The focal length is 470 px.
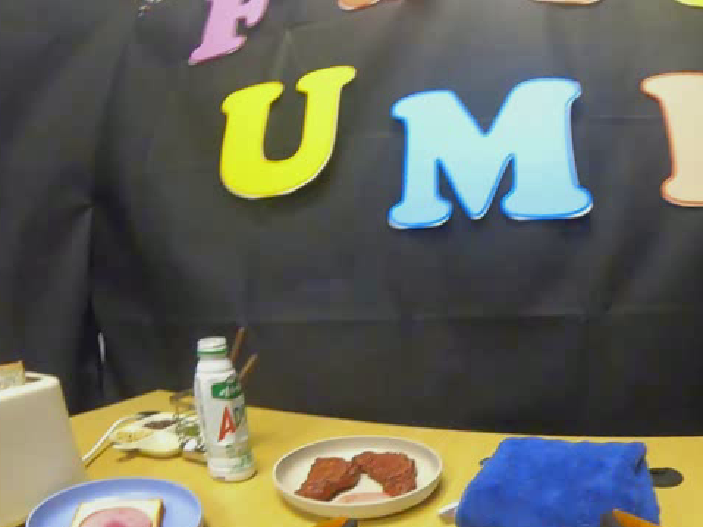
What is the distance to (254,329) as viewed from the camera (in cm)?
81.2

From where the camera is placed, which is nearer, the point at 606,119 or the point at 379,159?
the point at 606,119

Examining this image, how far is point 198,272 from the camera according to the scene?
882 millimetres

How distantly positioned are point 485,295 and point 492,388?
0.15 m

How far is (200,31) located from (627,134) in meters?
0.93

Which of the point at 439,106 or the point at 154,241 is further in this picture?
the point at 154,241

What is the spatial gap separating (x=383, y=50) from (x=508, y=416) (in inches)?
27.41

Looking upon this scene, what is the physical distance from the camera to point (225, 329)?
2.771ft

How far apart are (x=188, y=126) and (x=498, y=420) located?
87.3 cm

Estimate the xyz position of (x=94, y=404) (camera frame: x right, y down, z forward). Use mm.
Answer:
(-619, 326, 922)

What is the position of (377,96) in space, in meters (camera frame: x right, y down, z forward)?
(0.026, -0.314, 0.733)

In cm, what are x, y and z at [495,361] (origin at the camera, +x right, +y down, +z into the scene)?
(19.6, 15.5, 61.8)

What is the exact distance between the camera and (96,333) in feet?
3.09

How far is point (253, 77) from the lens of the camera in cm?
86.1

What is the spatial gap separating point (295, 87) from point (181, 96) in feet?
1.06

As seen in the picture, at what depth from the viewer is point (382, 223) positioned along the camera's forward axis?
2.328 feet

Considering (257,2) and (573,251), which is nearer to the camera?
(573,251)

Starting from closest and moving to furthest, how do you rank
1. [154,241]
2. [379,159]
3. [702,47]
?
[702,47], [379,159], [154,241]

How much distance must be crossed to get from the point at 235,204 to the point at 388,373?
0.44m

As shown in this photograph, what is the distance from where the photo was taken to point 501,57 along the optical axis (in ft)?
2.05

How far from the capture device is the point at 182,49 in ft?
3.11

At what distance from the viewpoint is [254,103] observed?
0.85 m

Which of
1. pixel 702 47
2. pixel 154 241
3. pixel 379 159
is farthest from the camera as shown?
pixel 154 241
